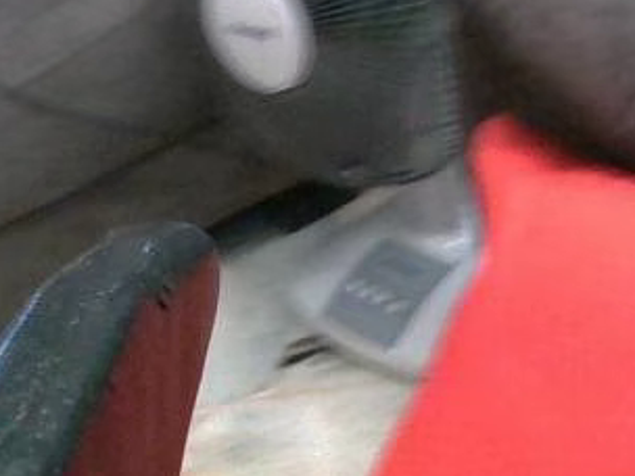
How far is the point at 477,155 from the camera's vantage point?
429mm

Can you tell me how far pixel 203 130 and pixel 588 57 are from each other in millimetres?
553

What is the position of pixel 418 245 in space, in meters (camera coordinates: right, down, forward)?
(0.107, 0.007, 0.882)

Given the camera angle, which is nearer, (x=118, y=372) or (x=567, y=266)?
(x=118, y=372)

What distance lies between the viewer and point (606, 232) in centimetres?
33.0

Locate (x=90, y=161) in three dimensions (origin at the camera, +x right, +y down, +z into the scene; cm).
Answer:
(-20.9, -7.2, 80.9)

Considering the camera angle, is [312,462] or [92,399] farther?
[312,462]

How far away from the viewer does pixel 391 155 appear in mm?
672

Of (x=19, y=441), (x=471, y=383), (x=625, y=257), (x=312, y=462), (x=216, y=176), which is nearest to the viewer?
(x=19, y=441)

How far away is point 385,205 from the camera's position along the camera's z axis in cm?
95.6

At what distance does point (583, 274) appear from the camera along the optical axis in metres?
0.327

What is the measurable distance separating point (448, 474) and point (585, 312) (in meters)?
0.095

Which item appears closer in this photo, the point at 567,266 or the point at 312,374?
the point at 567,266

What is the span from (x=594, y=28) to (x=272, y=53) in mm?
325

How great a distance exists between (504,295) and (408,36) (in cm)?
29.8

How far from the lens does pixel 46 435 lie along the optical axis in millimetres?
63

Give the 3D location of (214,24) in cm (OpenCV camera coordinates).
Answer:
(-7.9, -16.6, 65.9)

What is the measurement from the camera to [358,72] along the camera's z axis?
610 mm

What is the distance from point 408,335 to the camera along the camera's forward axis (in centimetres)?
82.1

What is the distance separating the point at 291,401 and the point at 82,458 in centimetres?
79.6

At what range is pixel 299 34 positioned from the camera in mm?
601

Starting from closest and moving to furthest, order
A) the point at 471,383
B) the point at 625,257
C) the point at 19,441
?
the point at 19,441 → the point at 625,257 → the point at 471,383

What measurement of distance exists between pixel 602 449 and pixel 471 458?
0.062 metres
